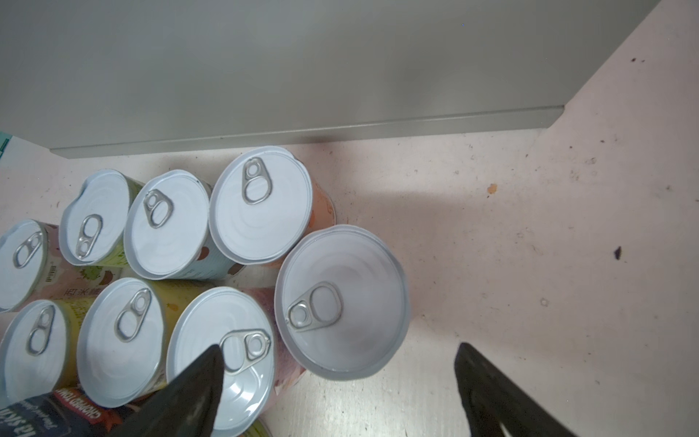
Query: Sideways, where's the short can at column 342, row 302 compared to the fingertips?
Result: 5 millimetres to the right
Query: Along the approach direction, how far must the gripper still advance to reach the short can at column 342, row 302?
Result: 37 millimetres
